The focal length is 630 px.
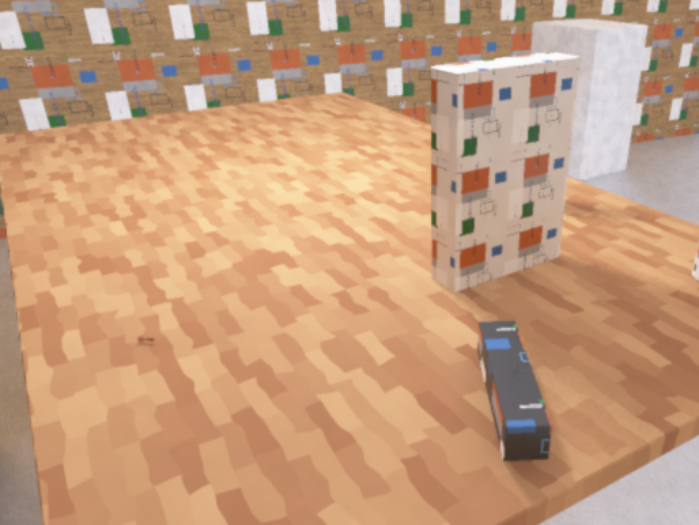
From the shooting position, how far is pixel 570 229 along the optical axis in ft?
3.499

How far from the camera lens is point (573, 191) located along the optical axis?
123.8cm

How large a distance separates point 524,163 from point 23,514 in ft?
4.540

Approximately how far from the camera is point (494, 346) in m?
0.679

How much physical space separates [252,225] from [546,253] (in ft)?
1.718

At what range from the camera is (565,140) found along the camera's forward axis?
2.899 ft

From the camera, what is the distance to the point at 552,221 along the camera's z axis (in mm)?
931

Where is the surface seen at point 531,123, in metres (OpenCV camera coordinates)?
(0.245, -0.188, 0.841)

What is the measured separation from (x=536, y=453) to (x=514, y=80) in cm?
47.5

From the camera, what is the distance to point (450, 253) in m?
0.869

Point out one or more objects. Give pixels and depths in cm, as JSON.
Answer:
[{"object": "box", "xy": [499, 165], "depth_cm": 84.1}]

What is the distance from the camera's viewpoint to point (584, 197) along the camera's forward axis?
3.938ft

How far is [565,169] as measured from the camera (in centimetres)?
90.4

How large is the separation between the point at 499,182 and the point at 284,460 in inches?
18.58

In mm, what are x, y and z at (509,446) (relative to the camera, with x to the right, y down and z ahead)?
(150, 172, 567)
